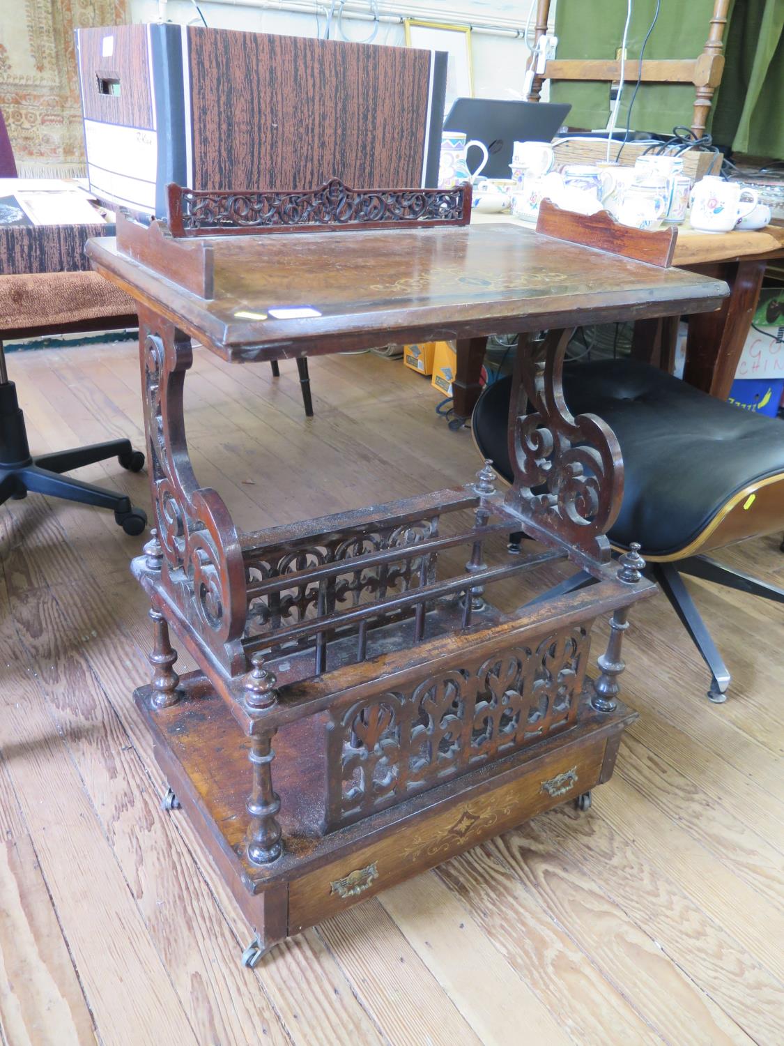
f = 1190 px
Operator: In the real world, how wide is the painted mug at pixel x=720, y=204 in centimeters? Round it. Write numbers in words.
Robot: Eleven centimetres
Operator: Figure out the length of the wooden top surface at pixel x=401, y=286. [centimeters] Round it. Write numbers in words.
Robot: Sixty-seven centimetres
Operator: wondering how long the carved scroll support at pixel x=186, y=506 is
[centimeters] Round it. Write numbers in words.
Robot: Forty-two centimetres
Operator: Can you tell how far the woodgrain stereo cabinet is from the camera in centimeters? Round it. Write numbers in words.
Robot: One hundred fifty-four centimetres
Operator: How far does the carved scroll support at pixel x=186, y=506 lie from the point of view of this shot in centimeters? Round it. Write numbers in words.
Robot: One hundred thirty-three centimetres
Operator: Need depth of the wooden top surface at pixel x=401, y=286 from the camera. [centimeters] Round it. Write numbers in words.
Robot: One hundred twenty-six centimetres
